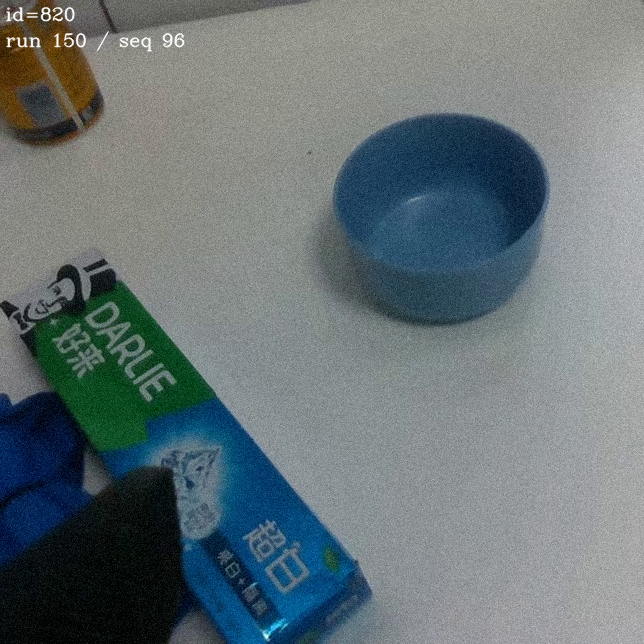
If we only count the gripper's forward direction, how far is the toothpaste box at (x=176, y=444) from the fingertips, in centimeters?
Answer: about 23.6 cm
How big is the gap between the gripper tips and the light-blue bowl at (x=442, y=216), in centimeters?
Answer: about 38.9 cm
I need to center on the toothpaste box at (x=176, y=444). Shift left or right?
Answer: left
